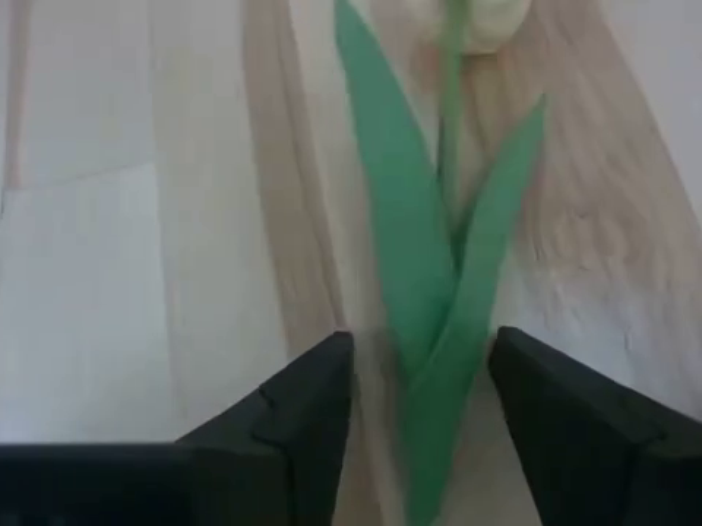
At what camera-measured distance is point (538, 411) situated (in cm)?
8.1

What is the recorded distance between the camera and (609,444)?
6.1cm

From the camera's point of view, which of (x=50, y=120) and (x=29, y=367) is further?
(x=50, y=120)

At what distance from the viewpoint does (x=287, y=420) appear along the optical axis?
65mm

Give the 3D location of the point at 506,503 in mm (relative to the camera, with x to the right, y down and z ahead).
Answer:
(28, 44, 83)

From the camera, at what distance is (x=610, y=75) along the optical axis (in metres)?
0.10

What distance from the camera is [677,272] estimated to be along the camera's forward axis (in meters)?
0.09

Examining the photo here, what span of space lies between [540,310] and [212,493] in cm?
7.1

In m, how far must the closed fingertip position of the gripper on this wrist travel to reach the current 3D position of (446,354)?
0.02

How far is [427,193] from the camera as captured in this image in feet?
0.32

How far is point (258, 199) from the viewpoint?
0.337 feet

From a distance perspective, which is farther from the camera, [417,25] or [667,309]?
[417,25]

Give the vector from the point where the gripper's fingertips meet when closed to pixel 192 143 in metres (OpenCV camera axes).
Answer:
(-0.053, -0.046, 0.001)

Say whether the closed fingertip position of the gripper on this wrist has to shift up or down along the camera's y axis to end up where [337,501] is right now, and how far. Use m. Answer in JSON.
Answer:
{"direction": "down", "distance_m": 0.025}

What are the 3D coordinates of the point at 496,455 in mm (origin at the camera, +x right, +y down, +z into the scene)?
(27, 36, 86)

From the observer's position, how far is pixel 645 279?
89 millimetres

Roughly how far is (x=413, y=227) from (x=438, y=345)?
0.03 m

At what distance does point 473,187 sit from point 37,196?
0.327 feet

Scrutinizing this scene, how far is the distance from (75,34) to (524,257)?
12.5cm

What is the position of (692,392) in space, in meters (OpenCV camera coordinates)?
(0.066, 0.025, 0.086)

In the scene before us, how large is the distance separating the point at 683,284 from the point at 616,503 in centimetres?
4.9

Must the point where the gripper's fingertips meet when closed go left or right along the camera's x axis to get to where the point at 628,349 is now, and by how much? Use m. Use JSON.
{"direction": "right", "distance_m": 0.035}

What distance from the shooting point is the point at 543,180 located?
9.6cm
